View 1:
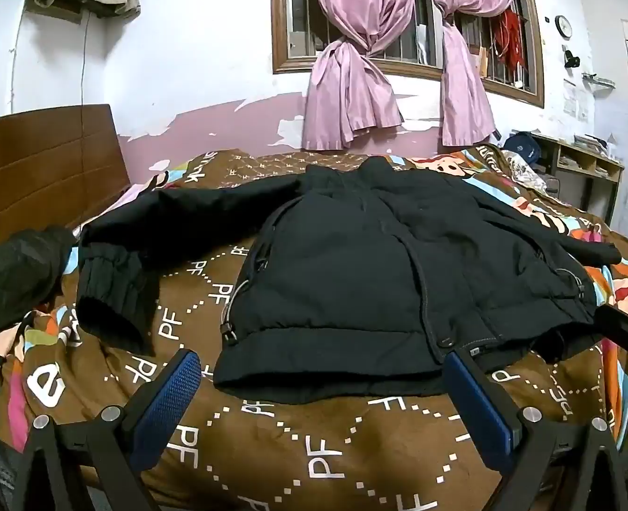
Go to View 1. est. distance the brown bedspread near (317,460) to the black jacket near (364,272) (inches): 6.1
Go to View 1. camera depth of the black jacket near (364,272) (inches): 9.7
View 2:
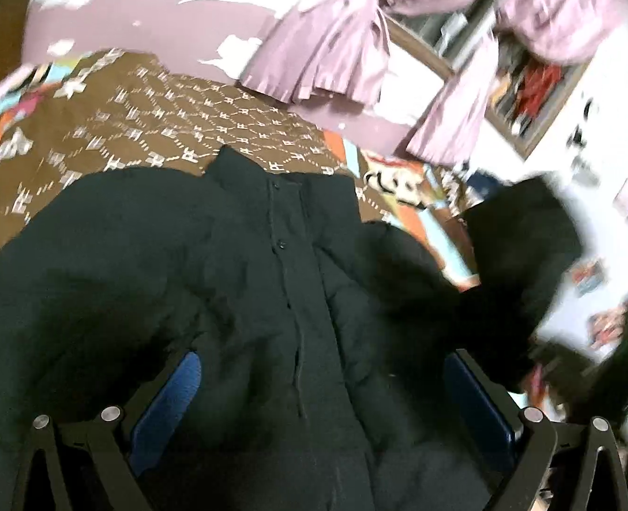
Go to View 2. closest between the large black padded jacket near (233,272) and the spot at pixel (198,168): large black padded jacket near (233,272)
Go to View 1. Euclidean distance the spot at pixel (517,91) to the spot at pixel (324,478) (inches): 82.2
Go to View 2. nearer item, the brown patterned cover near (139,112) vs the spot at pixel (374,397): spot at pixel (374,397)
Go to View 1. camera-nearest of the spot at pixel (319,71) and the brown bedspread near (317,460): brown bedspread near (317,460)
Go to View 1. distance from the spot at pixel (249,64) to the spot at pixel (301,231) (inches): 50.2
